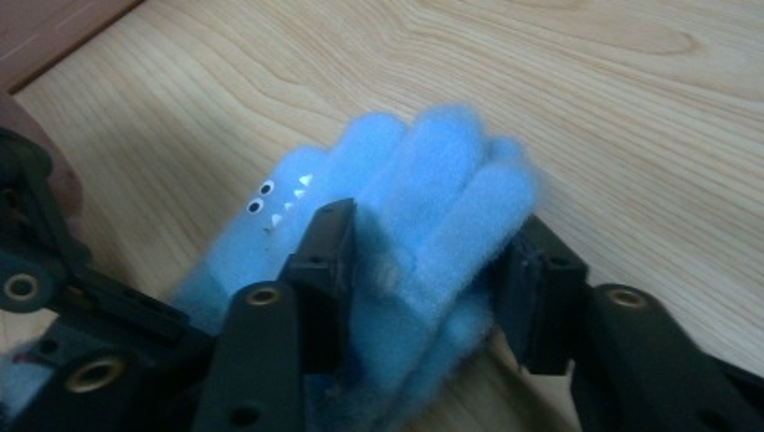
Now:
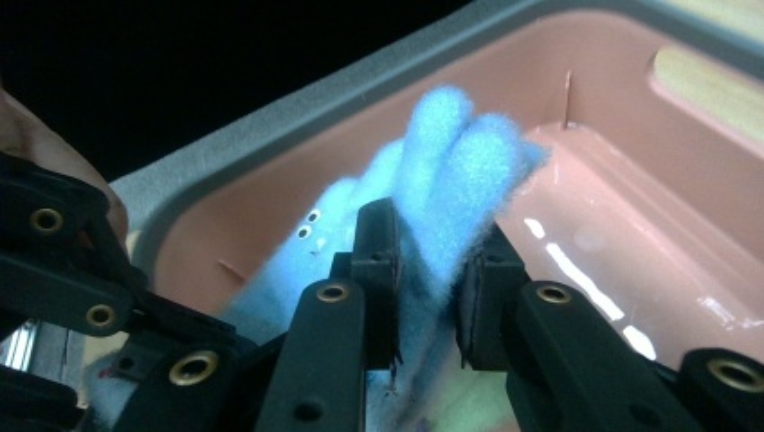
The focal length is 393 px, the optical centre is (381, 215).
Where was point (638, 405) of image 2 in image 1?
on the gripper
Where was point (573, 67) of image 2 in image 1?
out of view
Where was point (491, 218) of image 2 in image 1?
moved
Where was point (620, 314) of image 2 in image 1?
out of view
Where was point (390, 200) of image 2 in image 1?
moved
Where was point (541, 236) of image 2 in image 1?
out of view
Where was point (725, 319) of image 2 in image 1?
out of view
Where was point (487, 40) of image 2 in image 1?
out of view
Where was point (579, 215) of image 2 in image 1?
out of view
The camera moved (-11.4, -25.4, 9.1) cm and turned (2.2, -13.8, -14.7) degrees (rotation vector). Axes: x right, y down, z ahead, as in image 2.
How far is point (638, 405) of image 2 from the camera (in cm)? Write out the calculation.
Same point in image 1: it moves with the camera, so can't triangulate
Estimated depth: about 4.5 cm
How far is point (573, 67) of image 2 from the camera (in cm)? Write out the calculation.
Same point in image 1: out of view, so can't triangulate
Estimated depth: about 22.2 cm
